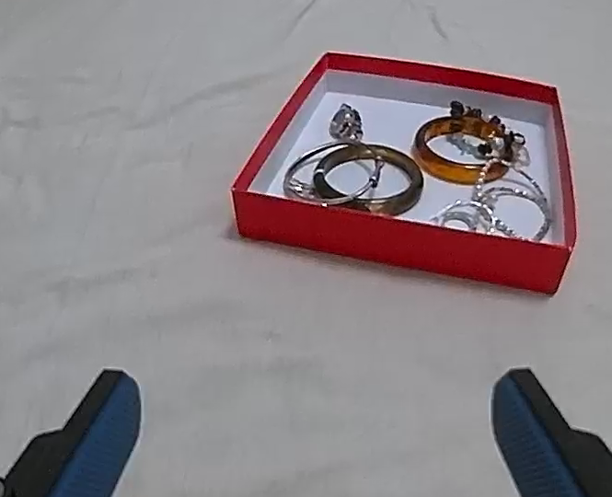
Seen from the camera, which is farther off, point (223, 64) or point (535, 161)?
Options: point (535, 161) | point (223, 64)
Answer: point (223, 64)
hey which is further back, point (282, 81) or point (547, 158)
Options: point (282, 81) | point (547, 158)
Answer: point (282, 81)
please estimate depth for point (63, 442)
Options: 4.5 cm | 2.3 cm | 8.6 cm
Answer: 8.6 cm
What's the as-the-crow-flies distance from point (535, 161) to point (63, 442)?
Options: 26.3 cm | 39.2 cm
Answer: 39.2 cm
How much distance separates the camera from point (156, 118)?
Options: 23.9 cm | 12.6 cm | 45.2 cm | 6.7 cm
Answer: 45.2 cm
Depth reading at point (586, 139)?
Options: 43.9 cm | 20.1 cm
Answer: 43.9 cm
